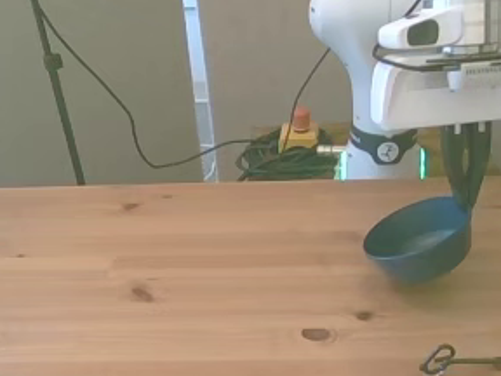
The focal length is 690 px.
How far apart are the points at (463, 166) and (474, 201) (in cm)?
4.1
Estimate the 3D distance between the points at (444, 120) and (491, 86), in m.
0.059
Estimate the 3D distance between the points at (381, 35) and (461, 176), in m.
0.170
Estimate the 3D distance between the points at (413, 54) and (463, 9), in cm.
6.1
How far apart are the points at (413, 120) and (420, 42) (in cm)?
7.8
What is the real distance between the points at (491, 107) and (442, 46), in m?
0.089
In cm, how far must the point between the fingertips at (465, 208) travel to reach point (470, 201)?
1.5
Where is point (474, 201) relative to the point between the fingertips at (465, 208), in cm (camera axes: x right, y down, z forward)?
0.6, -0.7, -1.3
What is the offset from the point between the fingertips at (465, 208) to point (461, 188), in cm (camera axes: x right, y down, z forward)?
-0.9, -2.0, -1.9
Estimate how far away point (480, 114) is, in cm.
70.6
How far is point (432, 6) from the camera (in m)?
0.672
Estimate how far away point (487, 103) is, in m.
0.704
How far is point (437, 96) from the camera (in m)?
0.694
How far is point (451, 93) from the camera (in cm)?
69.5
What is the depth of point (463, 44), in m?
0.662
